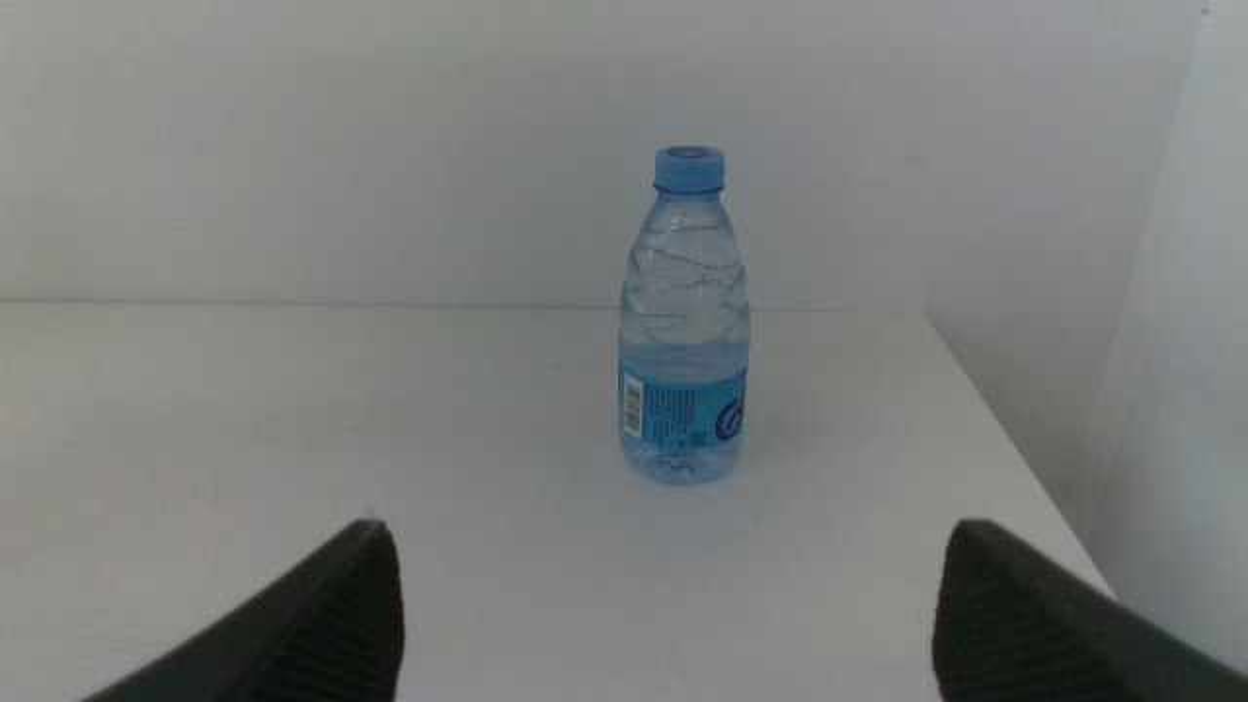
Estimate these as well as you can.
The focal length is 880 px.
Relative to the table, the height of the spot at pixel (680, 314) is 9 centimeters.
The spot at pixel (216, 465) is 0 centimeters above the table.
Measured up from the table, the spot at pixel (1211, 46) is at 20 centimeters.
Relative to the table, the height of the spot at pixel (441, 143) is 12 centimeters.
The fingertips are 18 centimeters off the table.
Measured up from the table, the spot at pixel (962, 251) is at 5 centimeters.
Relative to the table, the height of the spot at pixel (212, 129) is 12 centimeters.
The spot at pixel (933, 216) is 8 centimeters above the table.
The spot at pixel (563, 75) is 16 centimeters above the table.
